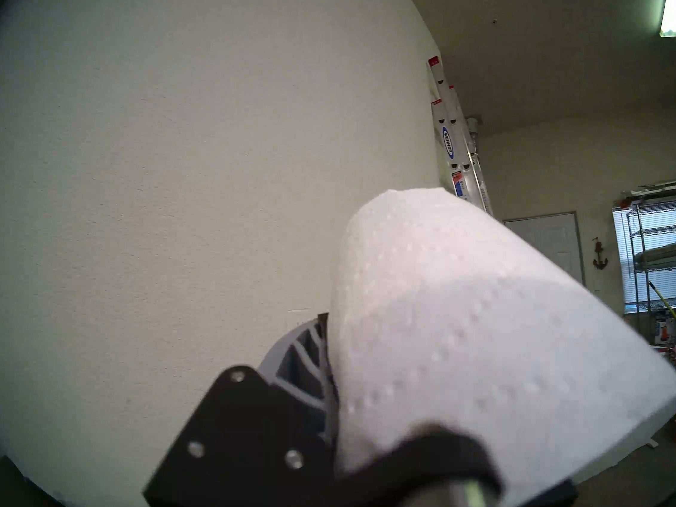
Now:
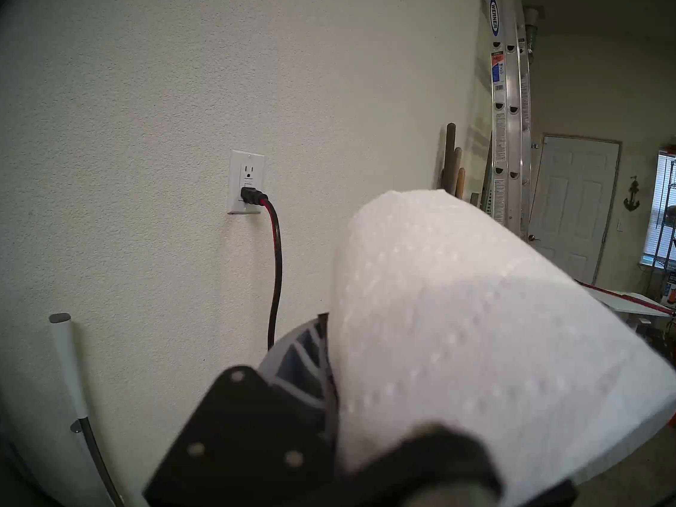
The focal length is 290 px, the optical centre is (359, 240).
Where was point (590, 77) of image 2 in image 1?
[532, 163]
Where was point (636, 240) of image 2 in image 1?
[614, 293]
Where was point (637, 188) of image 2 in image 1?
[601, 247]
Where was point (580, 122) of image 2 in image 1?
[533, 203]
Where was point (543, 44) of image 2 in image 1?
[487, 145]
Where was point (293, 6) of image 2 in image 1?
[316, 185]
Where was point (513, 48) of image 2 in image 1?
[469, 167]
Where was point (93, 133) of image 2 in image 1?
[184, 319]
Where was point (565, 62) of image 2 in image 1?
[508, 155]
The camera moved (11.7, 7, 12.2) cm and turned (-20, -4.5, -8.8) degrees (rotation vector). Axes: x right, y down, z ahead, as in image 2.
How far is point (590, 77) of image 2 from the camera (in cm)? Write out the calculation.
Same point in image 1: (532, 163)
Lens distortion: too large to triangulate
Depth ≈ 267.5 cm
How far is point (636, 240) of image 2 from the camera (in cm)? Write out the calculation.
Same point in image 1: (614, 293)
Lens distortion: too large to triangulate
Depth ≈ 266.5 cm
